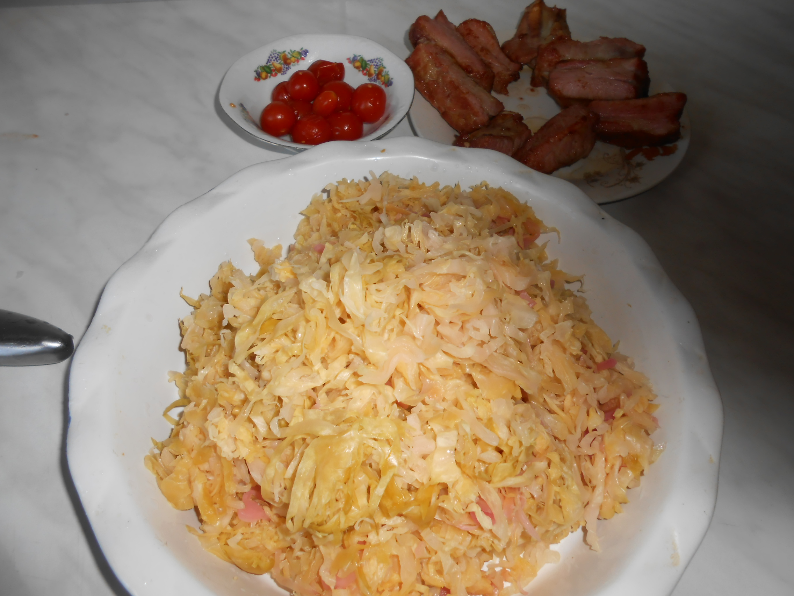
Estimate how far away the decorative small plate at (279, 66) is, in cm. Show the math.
Opposite edges: (220, 104), (412, 75)
Actual size ≈ 16.4 cm
Size in pixels = √((412 − 220)² + (104 − 75)²) = 194 px
Focal length ≈ 600 px
Depth = focal length × actual size / size in pixels = 600 × 16.4 / 194 = 50.7 cm
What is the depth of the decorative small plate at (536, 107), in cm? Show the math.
Opposite edges: (416, 91), (678, 165)
Actual size ≈ 23.4 cm
Size in pixels = √((678 − 416)² + (165 − 91)²) = 272 px
Depth = focal length × actual size / size in pixels = 600 × 23.4 / 272 = 51.6 cm
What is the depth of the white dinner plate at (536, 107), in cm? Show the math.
Opposite edges: (409, 125), (689, 140)
Actual size ≈ 24.1 cm
Size in pixels = √((689 − 409)² + (140 − 125)²) = 280 px
Depth = focal length × actual size / size in pixels = 600 × 24.1 / 280 = 51.6 cm
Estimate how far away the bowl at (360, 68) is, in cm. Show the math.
Opposite edges: (220, 106), (412, 75)
Actual size ≈ 16.4 cm
Size in pixels = √((412 − 220)² + (106 − 75)²) = 194 px
Depth = focal length × actual size / size in pixels = 600 × 16.4 / 194 = 50.7 cm
